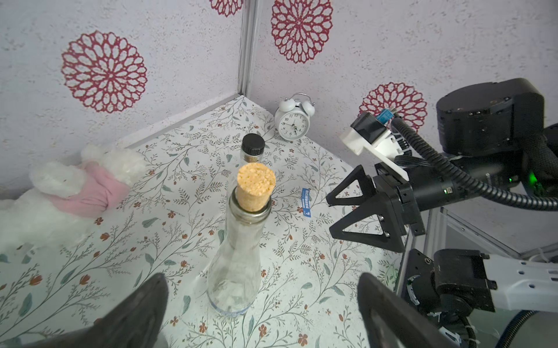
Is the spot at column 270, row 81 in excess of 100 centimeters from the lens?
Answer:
no
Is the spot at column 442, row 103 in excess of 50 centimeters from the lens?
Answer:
no
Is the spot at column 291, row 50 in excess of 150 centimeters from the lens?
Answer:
no
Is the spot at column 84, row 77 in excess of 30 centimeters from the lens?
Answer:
yes
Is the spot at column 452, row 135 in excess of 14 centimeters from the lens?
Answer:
yes
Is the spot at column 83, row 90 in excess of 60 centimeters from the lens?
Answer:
no
